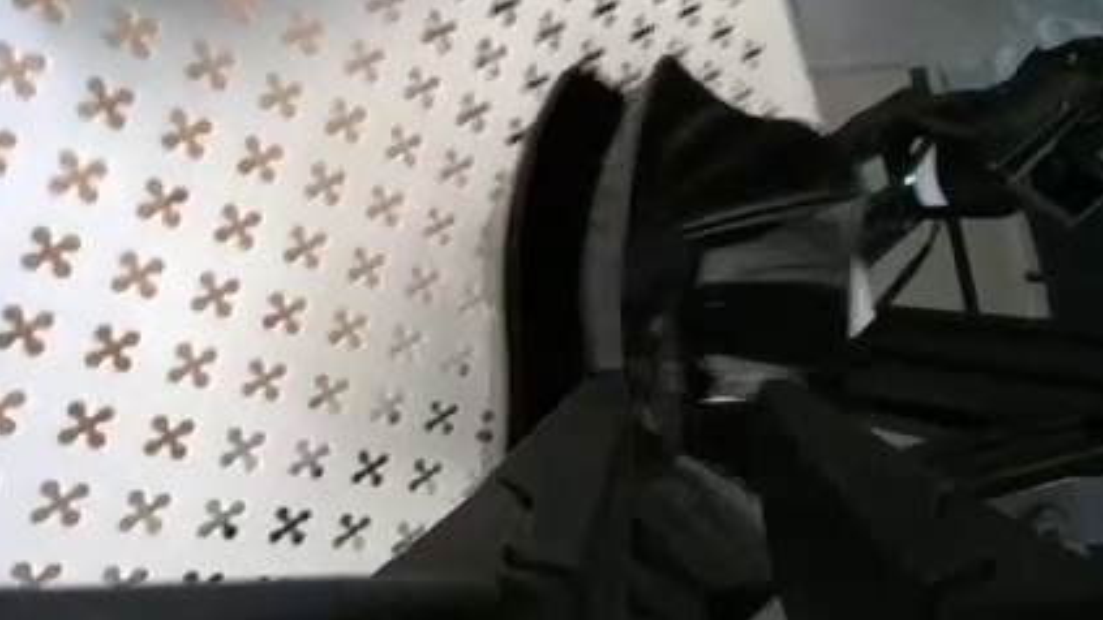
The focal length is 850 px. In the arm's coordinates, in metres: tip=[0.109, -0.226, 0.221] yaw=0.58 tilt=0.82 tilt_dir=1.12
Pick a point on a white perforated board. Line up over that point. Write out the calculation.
White perforated board: pixel (100, 259)
Going straight down, the gripper lands at: (447, 379)
Error right in the picture ≈ -0.056 m
Error up in the picture ≈ 0.021 m
Picture right, in the arm's axes = (cos(yaw), sin(yaw)) = (cos(0.58), sin(0.58)) = (0.836, 0.548)
Picture up, in the arm's axes = (-sin(yaw), cos(yaw)) = (-0.548, 0.836)
Move = error right × picture right + error up × picture up = -0.056 × (0.836, 0.548) + 0.021 × (-0.548, 0.836) = (-0.058, -0.013) m
Target = tip + move = (0.109, -0.226) + (-0.058, -0.013) = (0.051, -0.239) m
Length of the move = √((-0.058)² + (-0.013)²) = 0.059 m
Lined up to begin with (within 0.02 m)? 0.059 ≥ 0.02, so no
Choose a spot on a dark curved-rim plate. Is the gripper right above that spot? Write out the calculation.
Dark curved-rim plate: pixel (601, 233)
Going straight down, the gripper lands at: (447, 379)
Error right in the picture ≈ 0.005 m
Error up in the picture ≈ 0.026 m
Picture right, in the arm's axes = (cos(yaw), sin(yaw)) = (cos(0.58), sin(0.58)) = (0.836, 0.548)
Picture up, in the arm's axes = (-sin(yaw), cos(yaw)) = (-0.548, 0.836)
Move = error right × picture right + error up × picture up = 0.005 × (0.836, 0.548) + 0.026 × (-0.548, 0.836) = (-0.010, 0.024) m
Target = tip + move = (0.109, -0.226) + (-0.010, 0.024) = (0.099, -0.202) m
Length of the move = √((-0.010)² + 0.024²) = 0.026 m
Lined up (within 0.02 m)? 0.026 ≥ 0.02, so no
